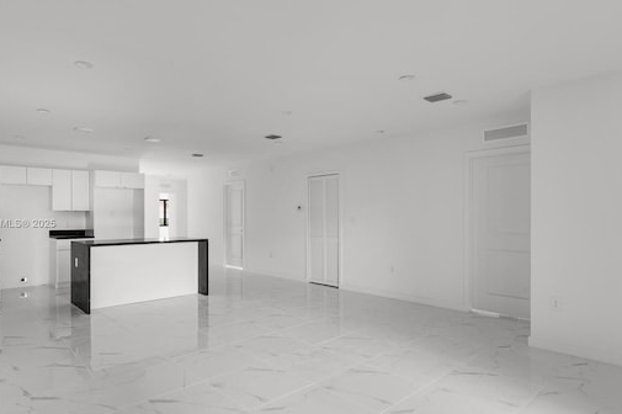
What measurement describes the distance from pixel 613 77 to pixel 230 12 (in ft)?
11.4

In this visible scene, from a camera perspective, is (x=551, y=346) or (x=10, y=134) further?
(x=10, y=134)

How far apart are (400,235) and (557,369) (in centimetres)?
308

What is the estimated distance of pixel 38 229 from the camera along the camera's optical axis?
23.5ft

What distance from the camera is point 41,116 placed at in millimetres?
4973

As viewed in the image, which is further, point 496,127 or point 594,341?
point 496,127

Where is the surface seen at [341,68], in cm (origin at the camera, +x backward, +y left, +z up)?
(-357, -26, 122)

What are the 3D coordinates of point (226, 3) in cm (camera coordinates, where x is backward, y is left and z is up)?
(-246, 52, 124)

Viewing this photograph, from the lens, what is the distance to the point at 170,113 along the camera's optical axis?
4967 mm

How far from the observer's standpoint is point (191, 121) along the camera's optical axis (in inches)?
211

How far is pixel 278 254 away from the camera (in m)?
8.50

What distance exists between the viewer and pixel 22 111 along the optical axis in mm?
4739

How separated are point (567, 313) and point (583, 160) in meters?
1.48

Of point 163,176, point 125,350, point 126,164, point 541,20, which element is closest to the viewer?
point 541,20

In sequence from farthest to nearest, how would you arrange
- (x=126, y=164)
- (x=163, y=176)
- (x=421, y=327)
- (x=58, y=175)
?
1. (x=163, y=176)
2. (x=126, y=164)
3. (x=58, y=175)
4. (x=421, y=327)

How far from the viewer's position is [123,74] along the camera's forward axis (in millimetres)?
3596

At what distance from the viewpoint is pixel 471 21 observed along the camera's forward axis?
2.78 meters

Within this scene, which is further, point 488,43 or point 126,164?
point 126,164

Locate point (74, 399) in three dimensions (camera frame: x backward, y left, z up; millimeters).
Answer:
(-2665, 1672, -1363)

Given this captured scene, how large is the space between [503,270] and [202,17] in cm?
471

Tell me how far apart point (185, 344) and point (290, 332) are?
116 centimetres

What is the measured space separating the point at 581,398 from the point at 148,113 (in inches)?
204

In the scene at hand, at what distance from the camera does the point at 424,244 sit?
6.06 m
